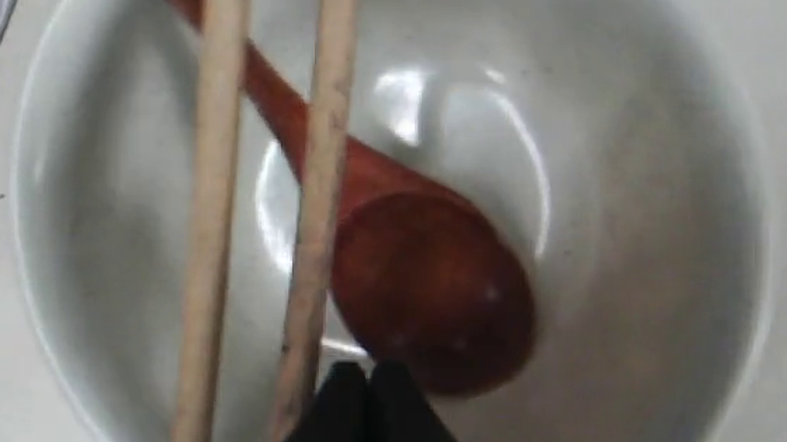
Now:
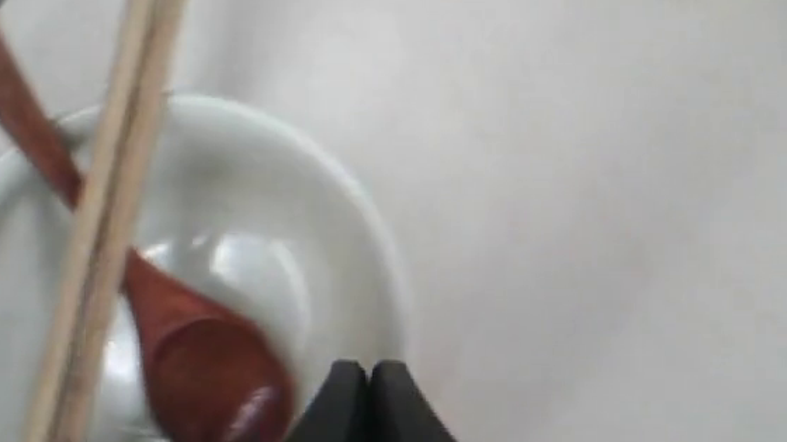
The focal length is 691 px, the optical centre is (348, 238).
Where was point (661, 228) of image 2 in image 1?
out of view
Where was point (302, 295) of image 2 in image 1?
[543, 158]
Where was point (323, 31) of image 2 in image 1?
out of view
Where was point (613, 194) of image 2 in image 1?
out of view
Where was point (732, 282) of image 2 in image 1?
out of view
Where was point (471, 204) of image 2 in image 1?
out of view
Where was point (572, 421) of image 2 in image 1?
out of view
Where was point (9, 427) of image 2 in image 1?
[159, 331]
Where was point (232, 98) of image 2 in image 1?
out of view
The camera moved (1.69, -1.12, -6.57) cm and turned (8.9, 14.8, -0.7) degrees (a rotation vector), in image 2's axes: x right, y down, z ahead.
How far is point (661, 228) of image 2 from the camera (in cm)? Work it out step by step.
Same point in image 1: out of view, so can't triangulate
Depth by eye: about 22.8 cm
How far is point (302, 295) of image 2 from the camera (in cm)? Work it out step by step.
Same point in image 1: (543, 158)
Lens distortion: small
Corrected for the turn = (543, 158) rotated by (-8.9, -14.8, 0.7) degrees = (359, 268)
Shift in x = 359 - 302 = 57 px
Pixels from centre = 359 - 348 = 11 px
Depth = (focal length * move right - pixels from centre * move ahead) / shift = (691 * 1.69 - 11 * (-6.57)) / 57 = (1167.79 - (-72.27)) / 57 = 1240.06 / 57 = 21.8 cm
